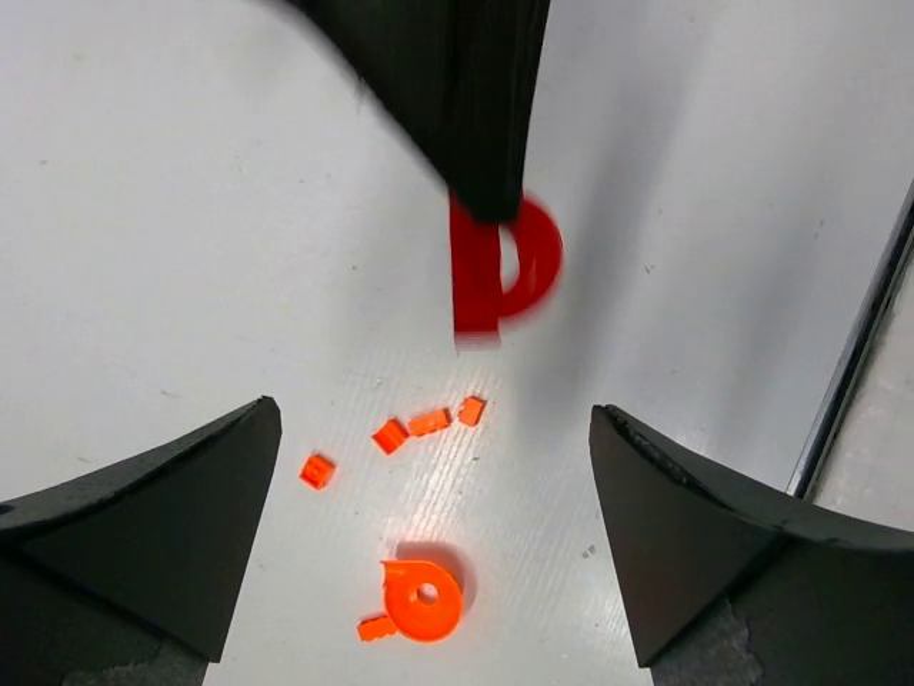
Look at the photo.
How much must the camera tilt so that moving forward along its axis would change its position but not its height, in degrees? approximately 77 degrees
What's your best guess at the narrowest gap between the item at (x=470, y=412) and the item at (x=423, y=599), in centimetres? approximately 8 centimeters
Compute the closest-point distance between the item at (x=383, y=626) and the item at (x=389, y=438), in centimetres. approximately 10 centimeters
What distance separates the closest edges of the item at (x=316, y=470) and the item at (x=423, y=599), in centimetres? approximately 6 centimeters
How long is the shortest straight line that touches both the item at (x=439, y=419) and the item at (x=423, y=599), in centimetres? approximately 7 centimeters
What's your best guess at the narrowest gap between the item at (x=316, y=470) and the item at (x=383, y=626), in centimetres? approximately 9 centimeters
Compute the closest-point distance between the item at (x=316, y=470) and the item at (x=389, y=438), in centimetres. approximately 3 centimeters
